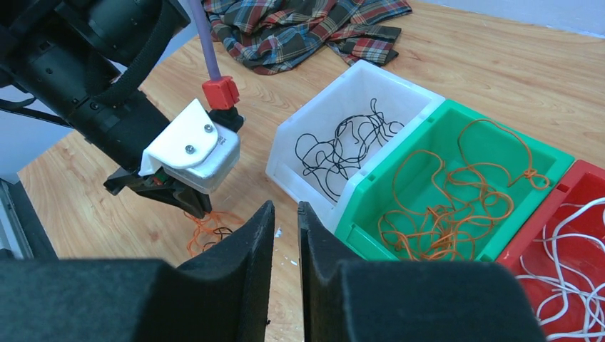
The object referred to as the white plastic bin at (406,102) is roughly 18.5 centimeters long.
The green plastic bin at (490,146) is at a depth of 30.4 centimeters.
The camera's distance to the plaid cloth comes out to 56.6 centimeters.
